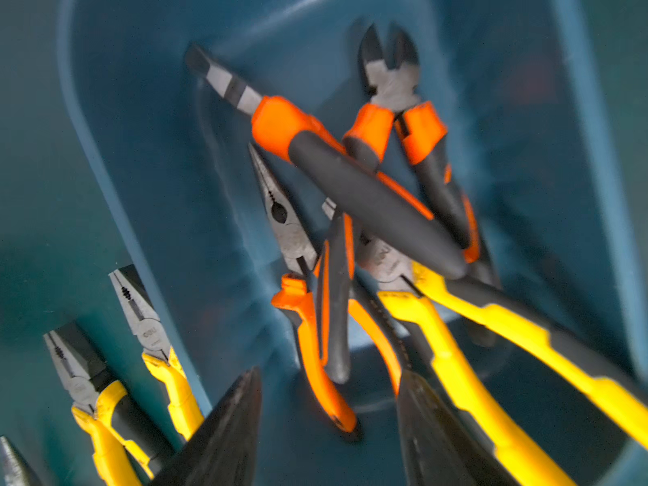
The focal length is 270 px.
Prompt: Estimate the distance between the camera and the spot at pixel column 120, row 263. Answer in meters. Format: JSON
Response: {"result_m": 0.192}

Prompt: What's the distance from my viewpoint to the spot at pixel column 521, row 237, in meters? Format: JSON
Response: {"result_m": 0.128}

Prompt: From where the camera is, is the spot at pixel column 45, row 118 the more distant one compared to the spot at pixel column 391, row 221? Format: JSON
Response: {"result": true}

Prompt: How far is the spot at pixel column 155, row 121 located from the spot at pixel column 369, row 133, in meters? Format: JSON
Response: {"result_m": 0.102}

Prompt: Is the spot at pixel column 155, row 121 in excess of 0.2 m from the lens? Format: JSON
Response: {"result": false}

